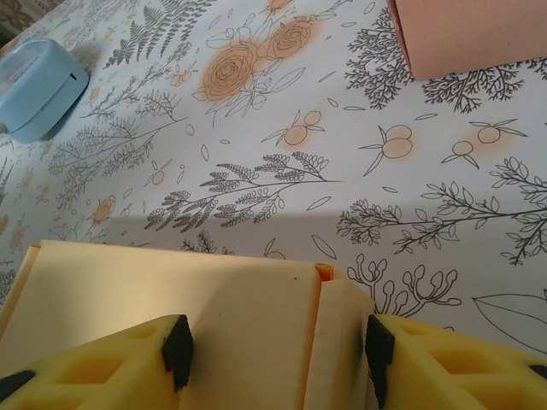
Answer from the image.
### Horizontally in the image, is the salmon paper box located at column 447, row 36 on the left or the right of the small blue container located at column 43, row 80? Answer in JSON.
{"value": "right"}

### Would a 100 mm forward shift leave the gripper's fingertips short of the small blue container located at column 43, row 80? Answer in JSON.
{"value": true}

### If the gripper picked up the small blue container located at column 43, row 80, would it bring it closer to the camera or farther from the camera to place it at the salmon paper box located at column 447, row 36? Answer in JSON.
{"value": "closer"}

